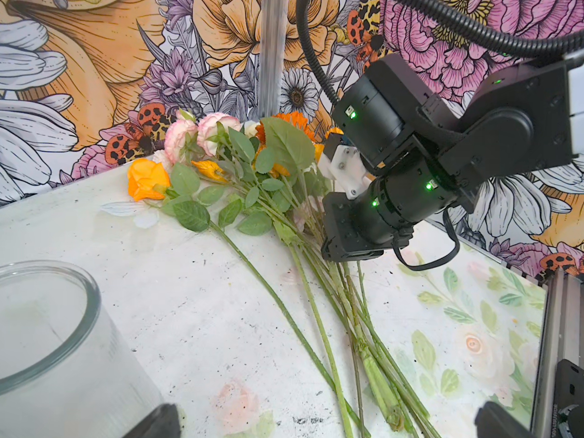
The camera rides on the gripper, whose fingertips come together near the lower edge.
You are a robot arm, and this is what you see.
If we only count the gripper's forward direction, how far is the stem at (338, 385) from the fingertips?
That'd be 180 millimetres.
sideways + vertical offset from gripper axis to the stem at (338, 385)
The in-plane displacement from the gripper axis to the stem at (338, 385) amounts to 9 millimetres to the right and 195 millimetres down.
